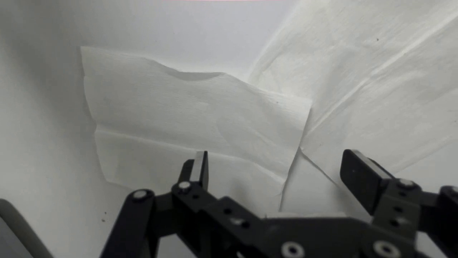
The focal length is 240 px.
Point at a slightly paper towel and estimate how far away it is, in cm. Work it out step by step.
Position in the image: (169, 113)
Edges: (91, 112), (294, 155)
Size in the image = sqrt((294 - 91)**2 + (155 - 112)**2) = 208 px
True size ~ 20.0 cm
Distance from the camera = focal length * true size / size in the image = 240 * 20.0 / 208 = 23.1 cm
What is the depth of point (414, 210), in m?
0.089
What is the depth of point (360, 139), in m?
0.199
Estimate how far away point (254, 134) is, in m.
0.217
